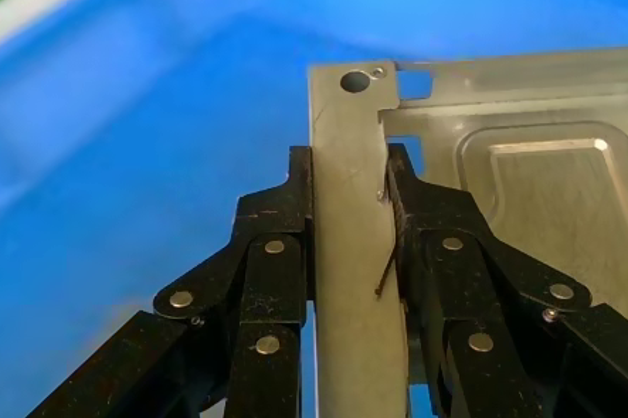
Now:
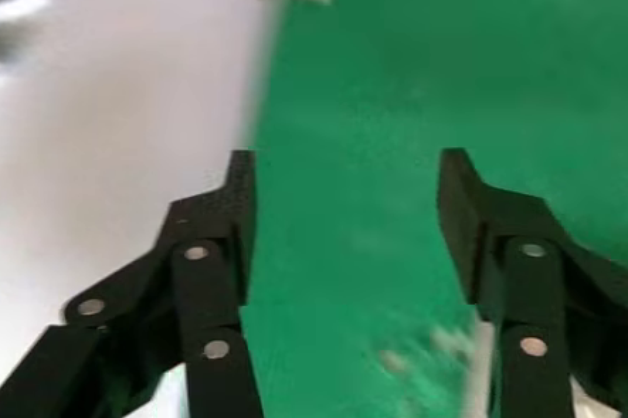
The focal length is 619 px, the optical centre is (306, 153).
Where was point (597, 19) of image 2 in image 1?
out of view
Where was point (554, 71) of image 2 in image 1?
out of view
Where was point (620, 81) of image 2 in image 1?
out of view
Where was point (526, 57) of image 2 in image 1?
out of view
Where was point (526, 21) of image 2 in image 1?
out of view
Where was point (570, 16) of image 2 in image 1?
out of view
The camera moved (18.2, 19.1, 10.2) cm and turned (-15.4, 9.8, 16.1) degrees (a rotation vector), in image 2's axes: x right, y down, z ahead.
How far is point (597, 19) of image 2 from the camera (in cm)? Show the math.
Match in image 1: out of view, so can't triangulate
Depth by eye ≈ 30.9 cm
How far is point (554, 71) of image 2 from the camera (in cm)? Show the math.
Match in image 1: out of view, so can't triangulate
Depth by eye ≈ 30.1 cm
